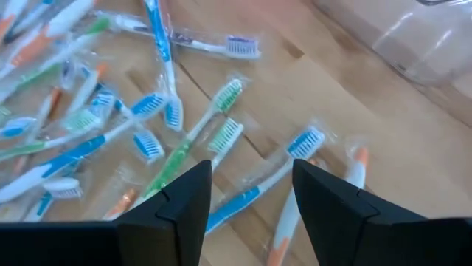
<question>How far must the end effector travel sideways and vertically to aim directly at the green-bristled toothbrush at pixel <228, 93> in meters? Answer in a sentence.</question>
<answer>Translate 0.015 m to the left and 0.014 m up.</answer>
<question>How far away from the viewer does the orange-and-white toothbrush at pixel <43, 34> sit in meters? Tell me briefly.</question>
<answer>0.251 m or so.</answer>
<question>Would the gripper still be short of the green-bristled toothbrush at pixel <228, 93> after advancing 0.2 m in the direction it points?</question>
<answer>No.</answer>
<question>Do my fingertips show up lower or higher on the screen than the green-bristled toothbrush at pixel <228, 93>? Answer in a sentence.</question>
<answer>In the picture, the fingertips appear lower than the green-bristled toothbrush at pixel <228, 93>.</answer>
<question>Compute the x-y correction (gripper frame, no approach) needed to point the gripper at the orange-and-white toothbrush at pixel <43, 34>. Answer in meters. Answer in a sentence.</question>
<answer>In the tool frame, pointing the fingers straight at the orange-and-white toothbrush at pixel <43, 34> calls for a shift of 0.213 m to the left and 0.064 m up.</answer>
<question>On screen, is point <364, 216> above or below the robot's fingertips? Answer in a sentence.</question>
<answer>In the 2D image, point <364, 216> is below the robot's fingertips.</answer>
